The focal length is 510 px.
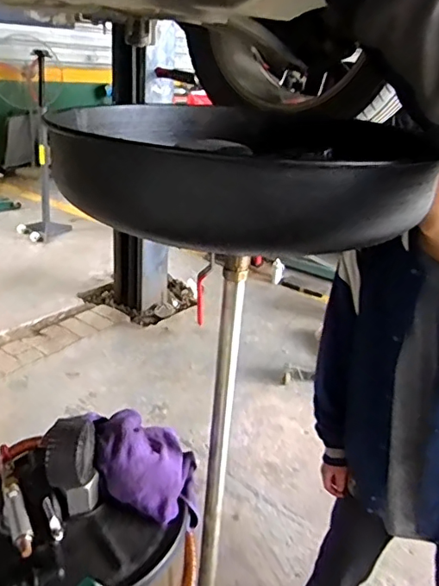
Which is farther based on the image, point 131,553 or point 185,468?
point 185,468

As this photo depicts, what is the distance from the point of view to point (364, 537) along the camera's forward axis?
1.243 meters

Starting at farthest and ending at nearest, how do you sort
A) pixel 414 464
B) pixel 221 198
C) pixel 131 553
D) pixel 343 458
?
1. pixel 343 458
2. pixel 414 464
3. pixel 131 553
4. pixel 221 198

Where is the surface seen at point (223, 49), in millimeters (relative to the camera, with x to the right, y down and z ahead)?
(12, -667, 1355)

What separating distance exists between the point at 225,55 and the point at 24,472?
1.147m

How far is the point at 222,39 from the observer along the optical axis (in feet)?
4.391

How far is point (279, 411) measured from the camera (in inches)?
105.02

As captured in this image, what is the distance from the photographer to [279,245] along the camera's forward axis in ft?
1.282

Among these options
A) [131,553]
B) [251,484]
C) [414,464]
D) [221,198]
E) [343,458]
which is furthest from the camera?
[251,484]

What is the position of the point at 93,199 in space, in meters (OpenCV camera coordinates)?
(-0.103, -0.077, 0.418)

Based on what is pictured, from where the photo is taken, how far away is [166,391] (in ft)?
9.043

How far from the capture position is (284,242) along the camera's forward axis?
0.388 m

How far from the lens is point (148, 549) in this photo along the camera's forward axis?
60.1 cm

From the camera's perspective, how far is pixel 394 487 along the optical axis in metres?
1.071

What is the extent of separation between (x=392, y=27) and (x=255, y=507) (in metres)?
1.973

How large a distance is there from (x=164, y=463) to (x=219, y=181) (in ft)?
1.361

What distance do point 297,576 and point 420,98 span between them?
1.804 metres

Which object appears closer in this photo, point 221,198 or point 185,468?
point 221,198

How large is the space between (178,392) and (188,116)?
2275 millimetres

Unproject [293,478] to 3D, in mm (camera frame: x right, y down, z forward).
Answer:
(323, 796, 2267)

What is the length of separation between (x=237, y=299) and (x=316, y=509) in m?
1.741

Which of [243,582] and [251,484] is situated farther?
[251,484]

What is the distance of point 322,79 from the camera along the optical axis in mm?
1398
